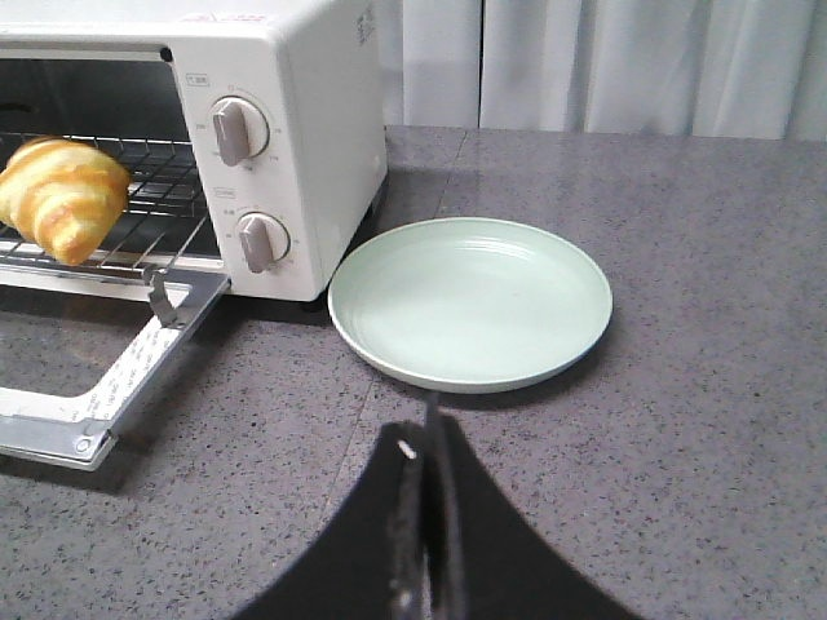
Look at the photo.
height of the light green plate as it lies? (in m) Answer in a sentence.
I'd say 0.028 m.
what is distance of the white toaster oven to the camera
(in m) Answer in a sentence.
I'd say 0.368 m.
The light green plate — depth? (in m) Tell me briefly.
Looks like 0.469 m.
